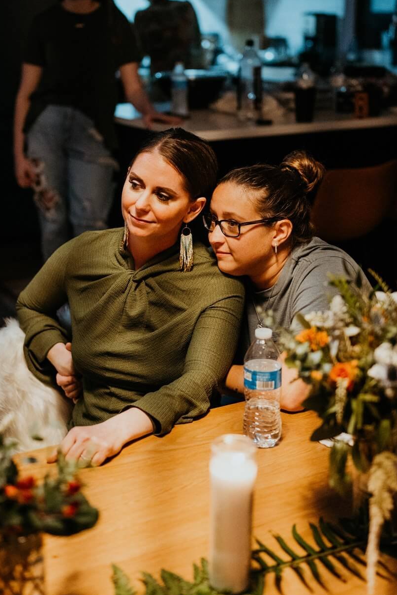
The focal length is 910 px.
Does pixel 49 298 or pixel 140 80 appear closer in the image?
pixel 49 298

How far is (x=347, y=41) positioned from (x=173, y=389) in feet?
19.6

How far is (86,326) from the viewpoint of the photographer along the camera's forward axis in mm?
1918

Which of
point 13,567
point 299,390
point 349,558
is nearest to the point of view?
point 13,567

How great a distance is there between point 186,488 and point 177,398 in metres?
0.23

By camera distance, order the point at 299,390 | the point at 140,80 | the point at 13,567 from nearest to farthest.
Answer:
the point at 13,567, the point at 299,390, the point at 140,80

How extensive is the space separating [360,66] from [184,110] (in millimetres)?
1406

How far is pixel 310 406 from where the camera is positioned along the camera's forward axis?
1242 millimetres

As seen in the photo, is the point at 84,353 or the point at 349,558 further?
the point at 84,353

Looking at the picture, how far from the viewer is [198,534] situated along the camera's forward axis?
137 centimetres

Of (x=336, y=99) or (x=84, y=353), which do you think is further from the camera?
(x=336, y=99)

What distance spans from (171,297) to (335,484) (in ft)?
2.24

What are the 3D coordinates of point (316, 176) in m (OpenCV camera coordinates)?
(0.26, -0.26, 1.96)

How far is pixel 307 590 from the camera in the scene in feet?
4.15

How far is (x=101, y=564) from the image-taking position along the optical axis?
129 cm

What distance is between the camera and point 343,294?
4.25 feet

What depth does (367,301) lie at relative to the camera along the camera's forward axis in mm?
1312

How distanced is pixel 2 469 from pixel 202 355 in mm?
752

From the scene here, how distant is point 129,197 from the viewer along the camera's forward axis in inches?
72.1

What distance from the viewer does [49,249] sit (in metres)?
4.29

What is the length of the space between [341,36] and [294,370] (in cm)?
598

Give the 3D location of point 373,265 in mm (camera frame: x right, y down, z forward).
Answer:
(829, -153, 4318)

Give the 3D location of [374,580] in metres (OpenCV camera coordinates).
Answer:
(0.24, 0.39, 1.27)
